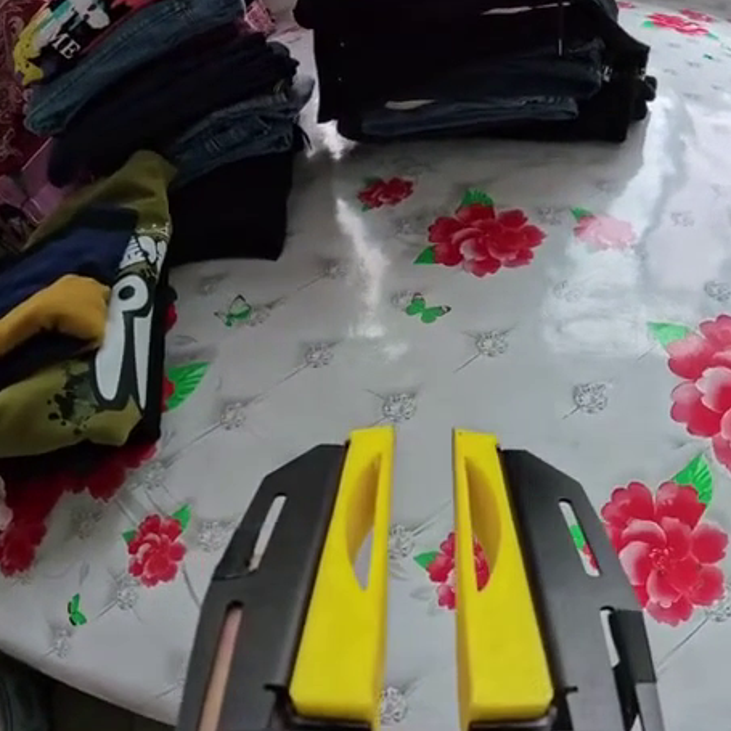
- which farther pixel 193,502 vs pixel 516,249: pixel 516,249
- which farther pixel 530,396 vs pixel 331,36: pixel 331,36
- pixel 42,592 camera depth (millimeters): 501
